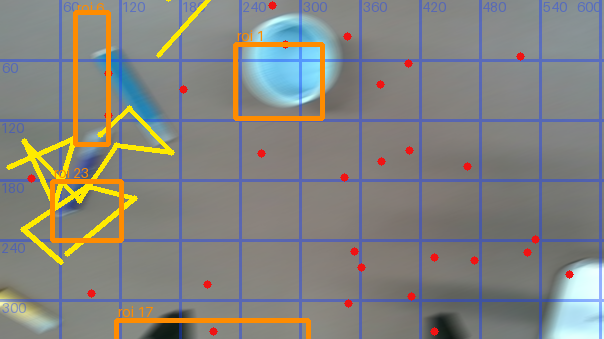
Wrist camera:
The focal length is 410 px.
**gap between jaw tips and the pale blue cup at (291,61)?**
approximately 40.6 cm

